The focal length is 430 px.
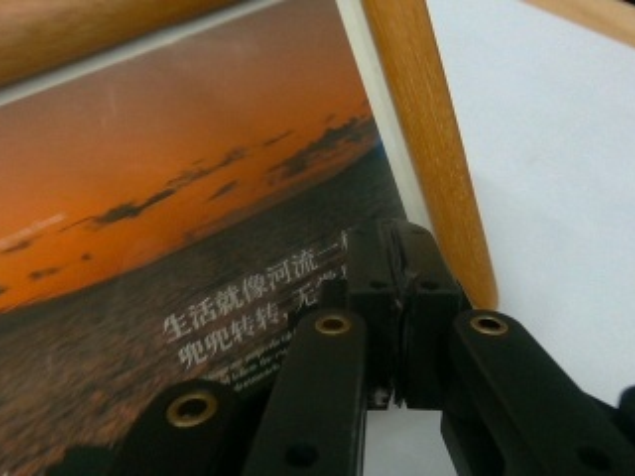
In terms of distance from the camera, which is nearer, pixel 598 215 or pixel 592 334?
pixel 592 334

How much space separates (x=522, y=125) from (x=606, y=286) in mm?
92

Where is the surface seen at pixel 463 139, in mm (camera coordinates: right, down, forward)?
(72, -49, 210)

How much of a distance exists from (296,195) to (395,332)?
3.9 cm

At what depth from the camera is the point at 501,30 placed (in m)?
0.26

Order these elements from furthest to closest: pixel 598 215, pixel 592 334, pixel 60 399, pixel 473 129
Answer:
pixel 473 129, pixel 598 215, pixel 592 334, pixel 60 399

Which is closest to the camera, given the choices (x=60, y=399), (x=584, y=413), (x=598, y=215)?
(x=584, y=413)

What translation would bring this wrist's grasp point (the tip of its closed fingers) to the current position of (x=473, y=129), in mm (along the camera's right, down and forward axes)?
(64, -61, 102)

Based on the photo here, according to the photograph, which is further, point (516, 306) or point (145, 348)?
point (516, 306)

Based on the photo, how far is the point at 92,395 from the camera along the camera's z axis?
0.301 ft

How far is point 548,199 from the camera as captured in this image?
191 mm

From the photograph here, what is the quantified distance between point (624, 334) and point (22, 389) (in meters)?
0.19

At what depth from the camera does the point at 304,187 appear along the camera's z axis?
0.322 ft

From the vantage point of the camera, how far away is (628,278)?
17.0cm

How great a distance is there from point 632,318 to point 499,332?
136 mm

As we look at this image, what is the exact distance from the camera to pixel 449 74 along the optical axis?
23.6cm

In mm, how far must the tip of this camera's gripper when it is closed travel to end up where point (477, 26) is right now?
220

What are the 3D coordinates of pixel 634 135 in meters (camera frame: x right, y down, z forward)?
(0.163, -0.053, 0.212)

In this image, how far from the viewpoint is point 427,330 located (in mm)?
73

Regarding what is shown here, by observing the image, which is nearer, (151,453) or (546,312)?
(151,453)

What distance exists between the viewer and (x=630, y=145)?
20.9 centimetres

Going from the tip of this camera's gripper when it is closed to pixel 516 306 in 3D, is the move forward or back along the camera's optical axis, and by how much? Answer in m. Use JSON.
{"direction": "forward", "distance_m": 0.052}

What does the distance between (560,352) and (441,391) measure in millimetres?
106

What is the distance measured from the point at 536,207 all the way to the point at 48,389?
18.8cm

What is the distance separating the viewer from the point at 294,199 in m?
0.10

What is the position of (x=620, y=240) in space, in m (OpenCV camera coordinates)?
(0.132, 0.001, 0.179)

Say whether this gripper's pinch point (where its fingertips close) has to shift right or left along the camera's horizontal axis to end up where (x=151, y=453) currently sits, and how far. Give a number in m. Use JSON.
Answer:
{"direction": "left", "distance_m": 0.034}
